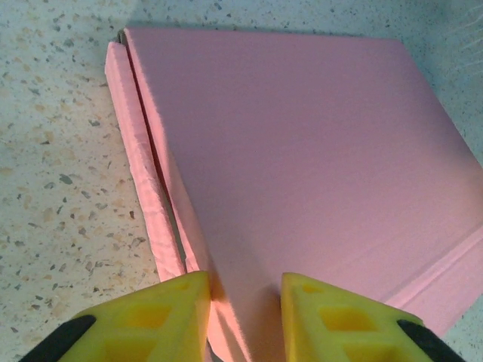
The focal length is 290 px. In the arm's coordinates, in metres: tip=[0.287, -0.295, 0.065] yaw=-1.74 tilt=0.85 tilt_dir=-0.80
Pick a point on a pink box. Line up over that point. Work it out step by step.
Pink box: at (302, 151)
Spot straight below the gripper: (245, 288)
Error right in the image ≈ 0.030 m
Error up in the image ≈ 0.051 m
Image right, in the arm's axes = (cos(yaw), sin(yaw)) = (cos(-1.74), sin(-1.74)) = (-0.168, -0.986)
Image up, in the arm's axes = (-sin(yaw), cos(yaw)) = (0.986, -0.168)
Move = error right · image right + error up · image up = 0.030 · (-0.168, -0.986) + 0.051 · (0.986, -0.168) = (0.045, -0.038) m
Goal = tip + move = (0.287, -0.295) + (0.045, -0.038) = (0.332, -0.333) m
Distance to move = √(0.045² + (-0.038)²) = 0.059 m
Lined up to begin with (within 0.02 m)? 0.059 ≥ 0.02, so no
